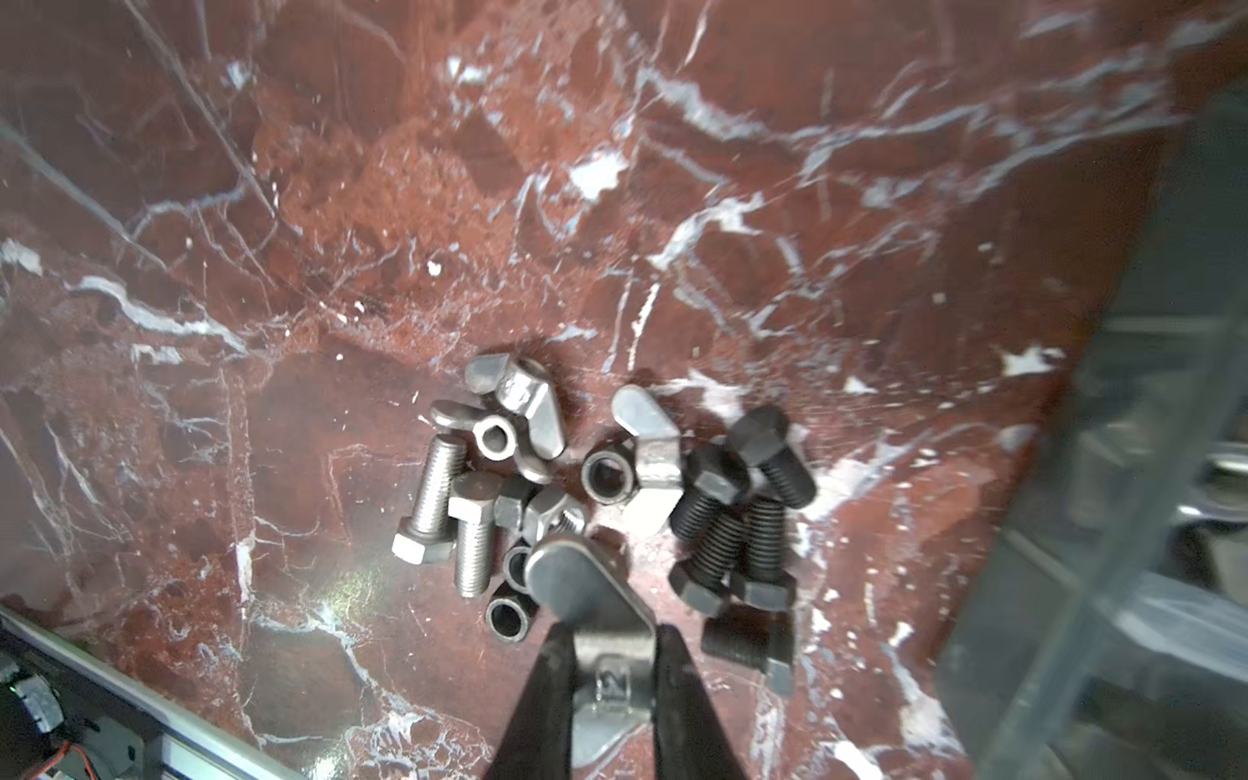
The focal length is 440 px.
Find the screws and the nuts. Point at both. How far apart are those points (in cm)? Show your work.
Screws: pixel (435, 492), depth ≈ 18.7 cm
Nuts: pixel (608, 476), depth ≈ 18.1 cm
Offset across the image ≈ 7.4 cm
Depth offset = 18.7 - 18.1 = 0.6 cm
Distance = √(offset across the image² + depth offset²) = √(7.4² + 0.6²) = 7.4 cm
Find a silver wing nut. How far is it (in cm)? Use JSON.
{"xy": [587, 587], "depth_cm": 9.0}
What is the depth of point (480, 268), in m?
0.183
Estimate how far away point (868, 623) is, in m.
0.168
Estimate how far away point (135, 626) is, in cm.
27.5
